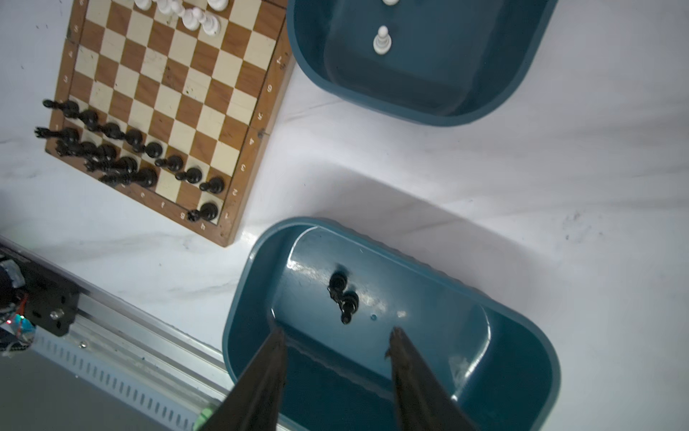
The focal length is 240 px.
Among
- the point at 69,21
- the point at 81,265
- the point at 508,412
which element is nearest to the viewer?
the point at 508,412

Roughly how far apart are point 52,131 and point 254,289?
0.261 m

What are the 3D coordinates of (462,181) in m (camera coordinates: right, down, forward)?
(0.117, -0.019, 0.223)

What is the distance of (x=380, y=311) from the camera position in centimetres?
24.7

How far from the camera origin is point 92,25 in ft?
0.813

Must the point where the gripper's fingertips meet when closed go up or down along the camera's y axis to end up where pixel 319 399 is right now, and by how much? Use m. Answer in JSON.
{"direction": "down", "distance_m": 0.124}

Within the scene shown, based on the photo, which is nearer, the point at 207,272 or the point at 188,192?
the point at 188,192

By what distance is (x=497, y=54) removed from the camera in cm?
18.4

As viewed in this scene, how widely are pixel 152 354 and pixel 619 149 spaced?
0.532m

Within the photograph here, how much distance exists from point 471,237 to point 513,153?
0.080m

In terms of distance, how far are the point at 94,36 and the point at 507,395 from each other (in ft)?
1.654

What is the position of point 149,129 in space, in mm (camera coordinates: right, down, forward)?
(-193, -72, 250)

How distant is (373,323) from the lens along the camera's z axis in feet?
0.820

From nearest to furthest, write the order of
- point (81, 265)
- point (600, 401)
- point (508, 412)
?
point (508, 412) < point (600, 401) < point (81, 265)

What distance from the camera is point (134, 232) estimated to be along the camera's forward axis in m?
0.286

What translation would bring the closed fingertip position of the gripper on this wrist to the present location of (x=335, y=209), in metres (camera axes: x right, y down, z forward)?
(0.001, -0.045, 0.151)

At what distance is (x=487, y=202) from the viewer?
0.728 ft

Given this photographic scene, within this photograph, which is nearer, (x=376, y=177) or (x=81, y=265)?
(x=376, y=177)

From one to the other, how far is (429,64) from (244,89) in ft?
0.564

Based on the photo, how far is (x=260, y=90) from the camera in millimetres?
228

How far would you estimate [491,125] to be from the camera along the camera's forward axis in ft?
0.704

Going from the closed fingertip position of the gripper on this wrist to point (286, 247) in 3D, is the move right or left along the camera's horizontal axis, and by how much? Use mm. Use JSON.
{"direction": "left", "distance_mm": 49}

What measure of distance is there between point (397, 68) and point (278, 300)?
248mm

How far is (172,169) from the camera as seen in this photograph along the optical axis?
0.242 metres

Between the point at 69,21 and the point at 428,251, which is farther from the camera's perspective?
the point at 69,21

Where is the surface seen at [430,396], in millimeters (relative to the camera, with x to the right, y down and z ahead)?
(24, 46, 61)

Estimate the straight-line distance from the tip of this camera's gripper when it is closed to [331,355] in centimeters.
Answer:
19.5
